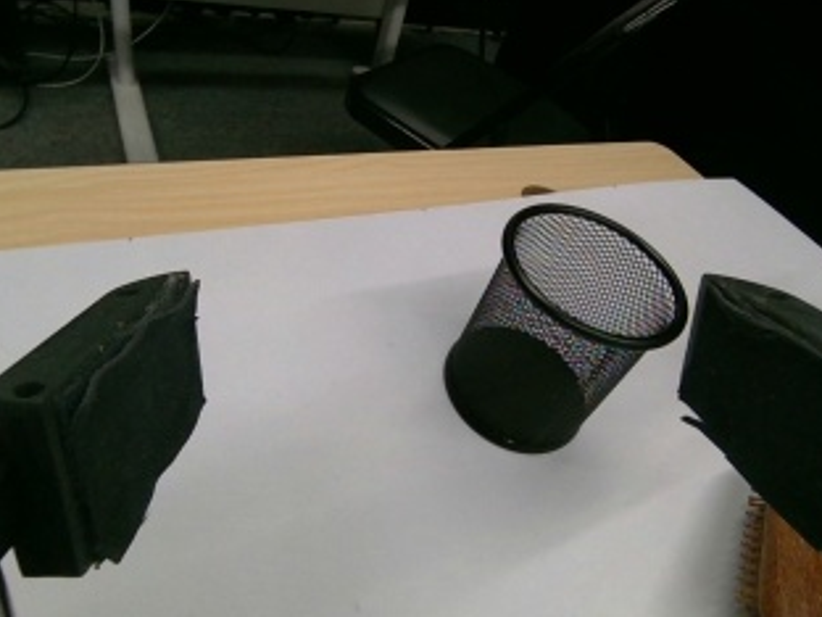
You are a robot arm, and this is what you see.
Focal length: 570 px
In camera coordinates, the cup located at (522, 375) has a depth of 26.9cm.
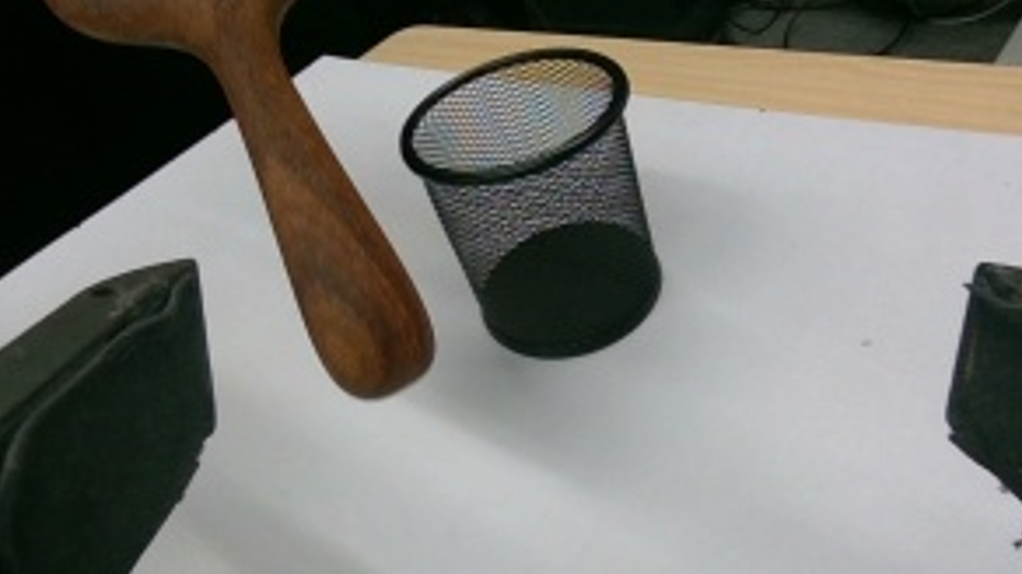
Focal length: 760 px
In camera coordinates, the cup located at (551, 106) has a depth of 32.4cm.
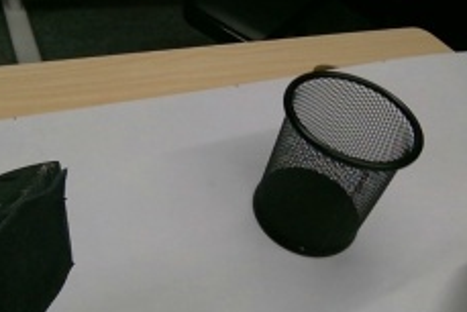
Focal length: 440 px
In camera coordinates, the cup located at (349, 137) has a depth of 33.0cm.
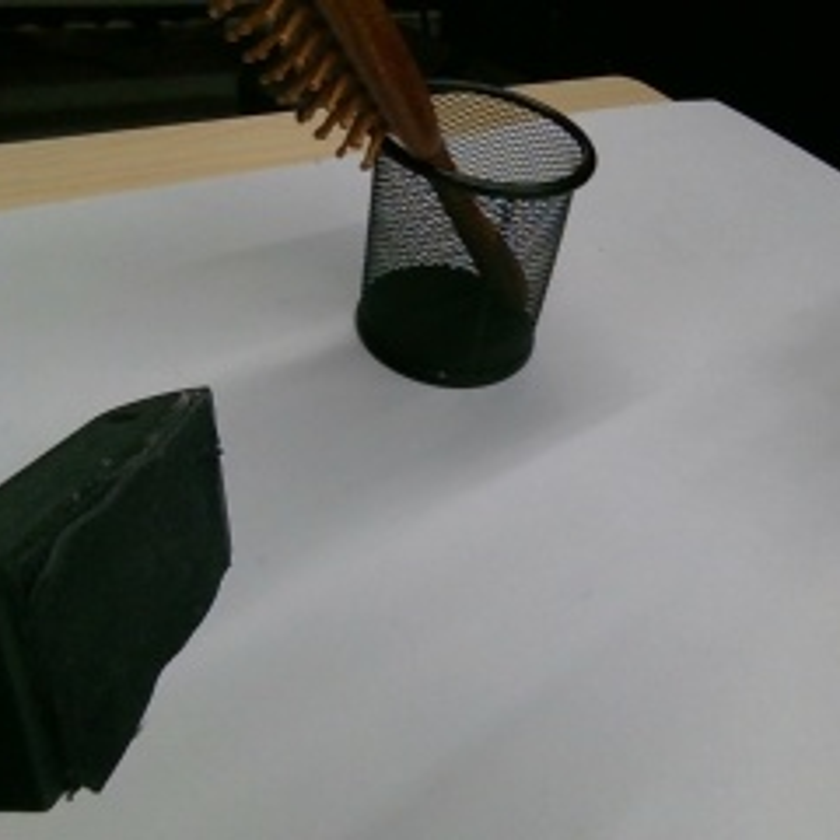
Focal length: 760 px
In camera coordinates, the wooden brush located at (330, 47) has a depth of 21.8cm.
